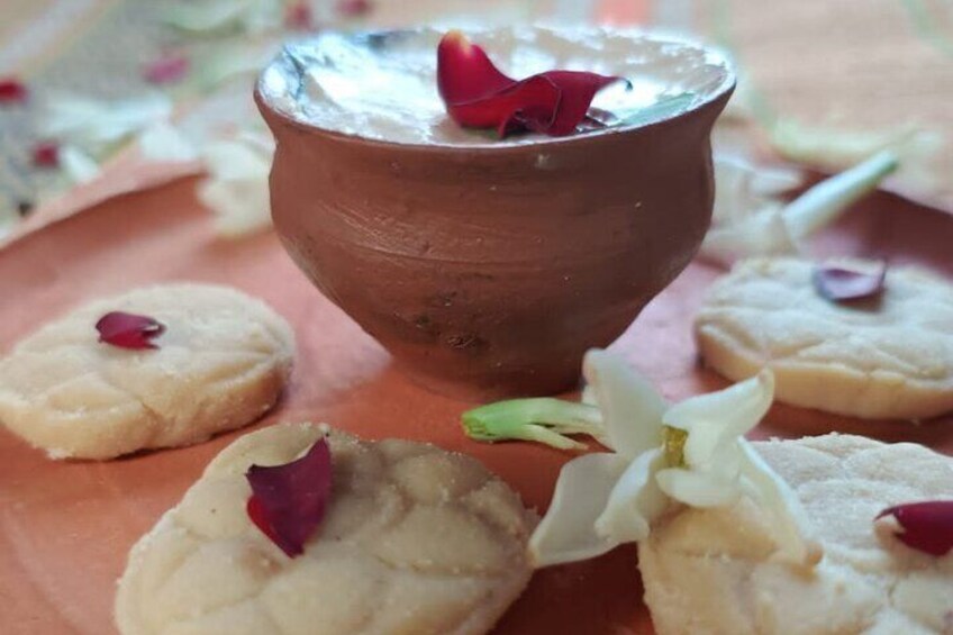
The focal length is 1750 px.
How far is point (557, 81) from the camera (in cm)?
27.9
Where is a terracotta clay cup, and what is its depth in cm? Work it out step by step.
Pixel: (498, 236)
Opposite edges: (292, 256), (710, 212)
Apparent span = √((710 - 292)² + (256 - 212)²) = 420 px
True span ≈ 6.7 cm
Distance from the camera = focal length × true span / apparent span = 1750 × 6.7 / 420 = 27.9 cm
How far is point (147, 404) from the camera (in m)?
0.292
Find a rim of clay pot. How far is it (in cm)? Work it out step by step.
Pixel: (534, 143)
Opposite edges: (264, 109), (736, 82)
Apparent span = √((736 - 264)² + (109 - 82)²) = 473 px
True span ≈ 7.7 cm
Distance from the camera = focal length × true span / apparent span = 1750 × 7.7 / 473 = 28.5 cm
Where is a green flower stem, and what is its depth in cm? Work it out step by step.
Pixel: (533, 422)
Opposite edges: (462, 420), (601, 422)
Apparent span = √((601 - 462)² + (422 - 420)²) = 139 px
True span ≈ 2.4 cm
Distance from the camera = focal length × true span / apparent span = 1750 × 2.4 / 139 = 30.2 cm
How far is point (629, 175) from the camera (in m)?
0.274
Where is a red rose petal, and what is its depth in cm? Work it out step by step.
Pixel: (511, 96)
Opposite edges: (437, 75), (588, 109)
Apparent span = √((588 - 437)² + (109 - 75)²) = 155 px
True span ≈ 2.5 cm
Distance from the camera = focal length × true span / apparent span = 1750 × 2.5 / 155 = 28.2 cm
